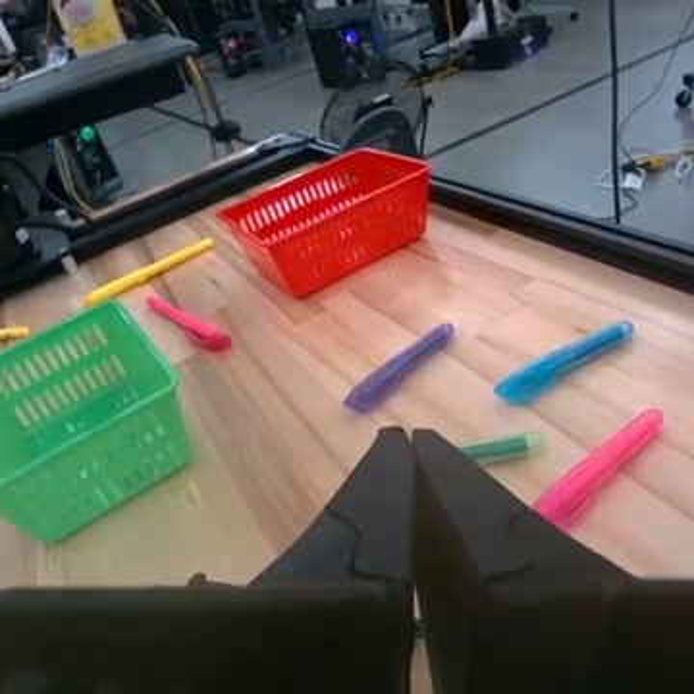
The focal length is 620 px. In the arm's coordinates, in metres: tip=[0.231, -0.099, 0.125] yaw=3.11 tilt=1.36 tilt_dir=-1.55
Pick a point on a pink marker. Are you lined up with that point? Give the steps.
Pink marker: at (567, 498)
Going straight down, the gripper lands: below the image
Offset right in the image ≈ 0.050 m
Offset up in the image ≈ 0.104 m
Image right, in the arm's axes = (cos(yaw), sin(yaw)) = (cos(3.11), sin(3.11)) = (-1.000, 0.032)
Image up, in the arm's axes = (-sin(yaw), cos(yaw)) = (-0.032, -1.000)
Move = offset right * image right + offset up * image up = 0.050 * (-1.000, 0.032) + 0.104 * (-0.032, -1.000) = (-0.053, -0.102) m
Goal = tip + move = (0.231, -0.099) + (-0.053, -0.102) = (0.178, -0.201) m
Distance to move = sqrt((-0.053)^2 + (-0.102)^2) = 0.115 m
Lined up (within 0.02 m)? 0.115 >= 0.02, so no
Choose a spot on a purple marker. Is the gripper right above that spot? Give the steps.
Purple marker: at (382, 382)
Going straight down, the gripper lands: below the image
Offset right in the image ≈ -0.025 m
Offset up in the image ≈ 0.211 m
Image right, in the arm's axes = (cos(yaw), sin(yaw)) = (cos(3.11), sin(3.11)) = (-1.000, 0.032)
Image up, in the arm's axes = (-sin(yaw), cos(yaw)) = (-0.032, -1.000)
Move = offset right * image right + offset up * image up = -0.025 * (-1.000, 0.032) + 0.211 * (-0.032, -1.000) = (0.018, -0.212) m
Goal = tip + move = (0.231, -0.099) + (0.018, -0.212) = (0.249, -0.311) m
Distance to move = sqrt(0.018^2 + (-0.212)^2) = 0.213 m
Lined up (within 0.02 m)? 0.213 >= 0.02, so no
